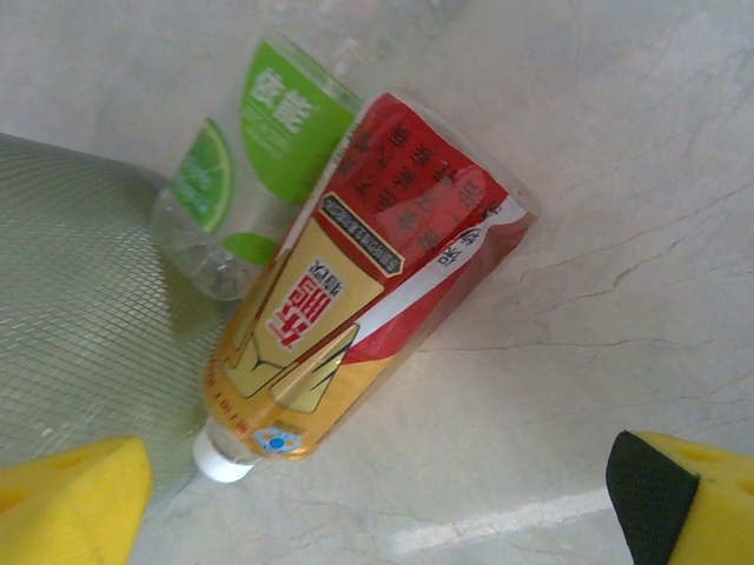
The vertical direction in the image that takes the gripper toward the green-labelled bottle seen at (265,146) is up.
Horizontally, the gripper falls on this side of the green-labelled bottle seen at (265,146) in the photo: right
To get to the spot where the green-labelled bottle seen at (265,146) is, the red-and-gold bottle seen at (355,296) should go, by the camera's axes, 3.4cm to the left, 5.4cm up and 1.9cm forward.
